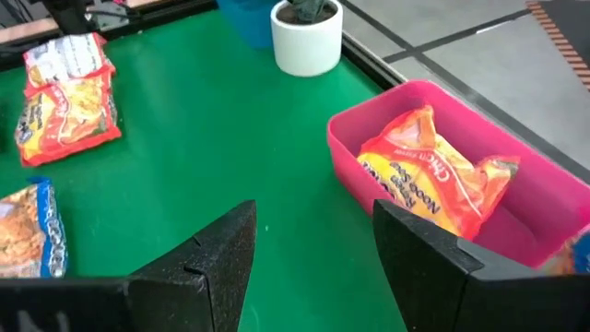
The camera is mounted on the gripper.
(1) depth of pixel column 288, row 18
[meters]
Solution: 0.404
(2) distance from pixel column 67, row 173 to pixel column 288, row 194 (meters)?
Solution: 0.266
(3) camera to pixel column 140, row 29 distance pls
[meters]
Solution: 0.559
